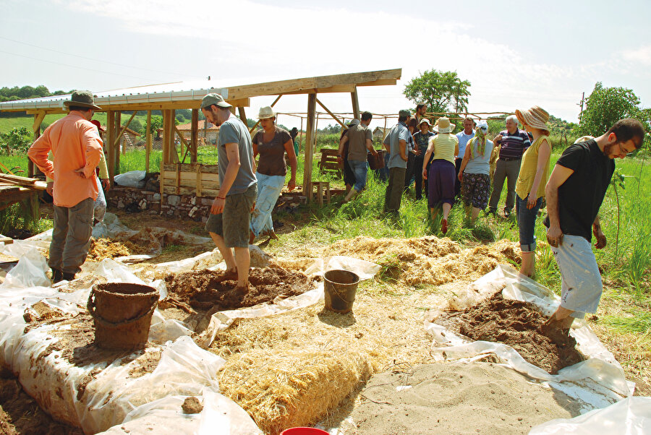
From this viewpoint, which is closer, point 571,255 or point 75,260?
point 571,255

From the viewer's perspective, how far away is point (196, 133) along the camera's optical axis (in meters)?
10.2

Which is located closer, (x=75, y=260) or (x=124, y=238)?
(x=75, y=260)

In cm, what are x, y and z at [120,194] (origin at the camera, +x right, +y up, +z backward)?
(-432, 48, -866)

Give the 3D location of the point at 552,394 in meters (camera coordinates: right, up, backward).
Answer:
(1.47, -1.14, -2.66)

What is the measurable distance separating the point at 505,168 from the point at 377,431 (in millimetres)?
6423

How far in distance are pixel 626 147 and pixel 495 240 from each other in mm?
3979

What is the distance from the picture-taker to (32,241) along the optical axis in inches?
215

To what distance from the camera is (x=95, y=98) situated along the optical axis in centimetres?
931

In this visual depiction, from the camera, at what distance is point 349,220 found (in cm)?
760

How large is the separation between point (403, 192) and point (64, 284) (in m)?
6.03

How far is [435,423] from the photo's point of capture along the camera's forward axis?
2.30 meters

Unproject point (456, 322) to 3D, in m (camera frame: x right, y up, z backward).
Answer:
(1.17, -0.94, -3.67)

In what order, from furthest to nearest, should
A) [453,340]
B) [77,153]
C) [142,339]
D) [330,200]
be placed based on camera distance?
[330,200] → [77,153] → [453,340] → [142,339]

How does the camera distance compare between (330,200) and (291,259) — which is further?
(330,200)

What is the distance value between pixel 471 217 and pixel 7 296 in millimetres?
6336

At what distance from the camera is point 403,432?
227cm

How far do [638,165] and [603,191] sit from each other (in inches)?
741

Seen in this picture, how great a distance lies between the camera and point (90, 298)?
8.54ft

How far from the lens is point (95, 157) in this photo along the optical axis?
13.0 feet

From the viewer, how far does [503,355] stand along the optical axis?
9.99ft

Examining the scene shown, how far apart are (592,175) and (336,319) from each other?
228 cm

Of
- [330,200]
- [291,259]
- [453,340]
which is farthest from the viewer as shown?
[330,200]
